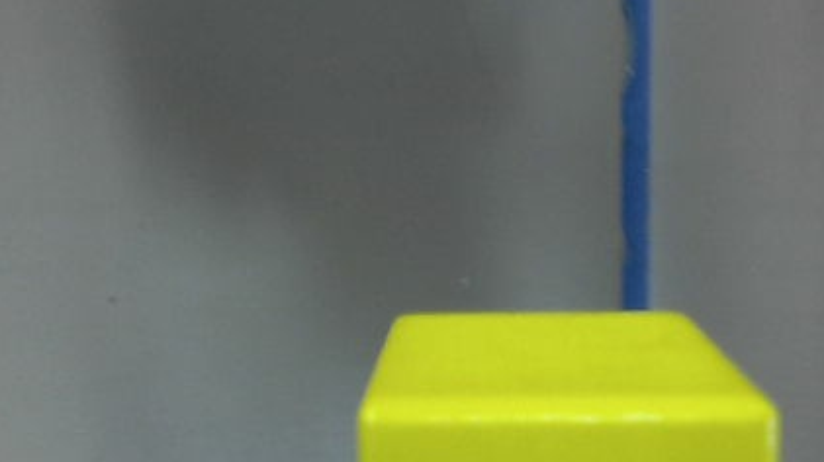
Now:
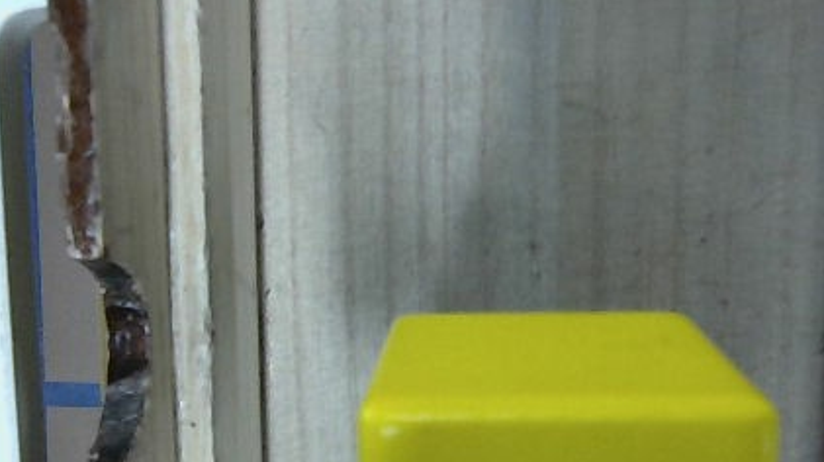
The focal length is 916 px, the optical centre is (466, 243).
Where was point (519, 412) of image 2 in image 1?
moved
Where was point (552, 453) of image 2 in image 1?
moved
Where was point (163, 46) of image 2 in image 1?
out of view
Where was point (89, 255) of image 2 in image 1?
out of view
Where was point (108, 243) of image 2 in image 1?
out of view
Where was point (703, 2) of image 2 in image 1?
out of view
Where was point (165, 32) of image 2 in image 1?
out of view
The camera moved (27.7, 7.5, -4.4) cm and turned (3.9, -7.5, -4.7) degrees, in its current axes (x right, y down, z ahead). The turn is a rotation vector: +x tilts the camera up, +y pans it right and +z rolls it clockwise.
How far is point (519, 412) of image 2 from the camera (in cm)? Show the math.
In image 1: it moved, so can't triangulate
Depth ≈ 11.4 cm
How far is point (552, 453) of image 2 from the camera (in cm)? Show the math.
In image 1: it moved, so can't triangulate
Depth ≈ 11.4 cm
